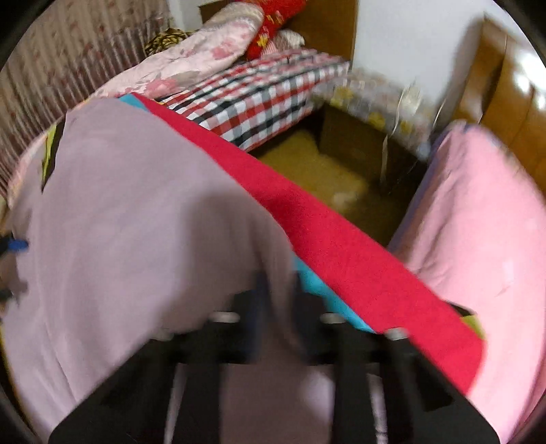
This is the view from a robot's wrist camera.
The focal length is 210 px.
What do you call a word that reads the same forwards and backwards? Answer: A palindrome
Need depth of the point at (137, 212) from the camera. Answer: Approximately 17.9 cm
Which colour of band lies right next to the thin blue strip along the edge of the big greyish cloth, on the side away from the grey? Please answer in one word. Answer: Red
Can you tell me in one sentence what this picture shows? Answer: A close, tilted view of a bedroom-like space shows a large greyish-mauve cloth with a red and blue edge in front, the blurry dark tips of a gripper at the bottom, and patterned and pink fabrics behind.
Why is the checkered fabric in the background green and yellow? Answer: It isn't; it's red, black and white.
